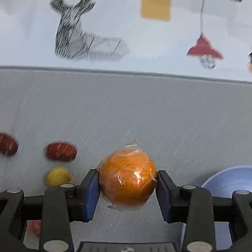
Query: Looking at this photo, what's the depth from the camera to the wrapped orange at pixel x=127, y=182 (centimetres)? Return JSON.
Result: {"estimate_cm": 13.3}
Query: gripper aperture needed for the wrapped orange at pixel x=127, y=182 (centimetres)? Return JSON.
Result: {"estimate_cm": 3.6}
